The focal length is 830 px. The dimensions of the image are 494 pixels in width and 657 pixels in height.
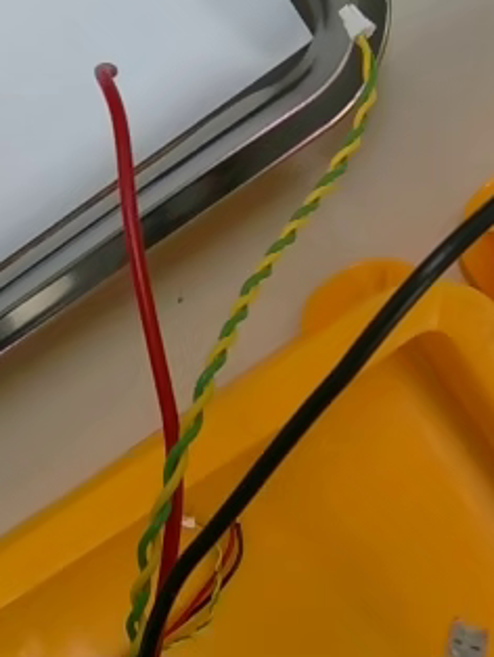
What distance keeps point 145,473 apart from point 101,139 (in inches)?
4.46

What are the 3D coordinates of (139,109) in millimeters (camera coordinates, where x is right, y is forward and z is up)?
(-36, 273, 73)

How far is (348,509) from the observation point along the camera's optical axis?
12.60 inches

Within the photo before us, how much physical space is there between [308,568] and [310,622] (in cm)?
2.5

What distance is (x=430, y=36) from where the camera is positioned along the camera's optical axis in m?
0.276

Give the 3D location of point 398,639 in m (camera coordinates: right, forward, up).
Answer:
(0.059, 0.337, -0.123)

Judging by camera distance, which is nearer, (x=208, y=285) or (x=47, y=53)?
(x=47, y=53)

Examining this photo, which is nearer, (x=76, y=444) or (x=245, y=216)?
(x=245, y=216)

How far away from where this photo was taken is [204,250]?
29.2 centimetres

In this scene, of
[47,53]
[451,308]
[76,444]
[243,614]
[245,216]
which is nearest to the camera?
[451,308]

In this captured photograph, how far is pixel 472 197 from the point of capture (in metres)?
0.290

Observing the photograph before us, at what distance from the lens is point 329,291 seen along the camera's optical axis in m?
0.293

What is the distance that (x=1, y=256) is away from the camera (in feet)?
0.930

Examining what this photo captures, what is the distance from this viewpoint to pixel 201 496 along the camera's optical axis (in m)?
0.314

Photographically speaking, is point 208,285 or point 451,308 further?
point 208,285

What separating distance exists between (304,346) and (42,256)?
0.100m

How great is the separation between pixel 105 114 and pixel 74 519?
0.132 m

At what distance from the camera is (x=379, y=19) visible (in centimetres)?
24.3

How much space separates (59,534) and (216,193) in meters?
0.114

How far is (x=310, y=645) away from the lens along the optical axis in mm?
336

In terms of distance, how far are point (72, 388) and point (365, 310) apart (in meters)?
0.124

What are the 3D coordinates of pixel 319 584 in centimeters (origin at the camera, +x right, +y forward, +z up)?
(2.7, 32.8, -10.0)

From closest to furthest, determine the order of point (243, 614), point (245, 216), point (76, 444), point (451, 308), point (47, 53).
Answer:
point (451, 308) < point (47, 53) < point (245, 216) < point (76, 444) < point (243, 614)
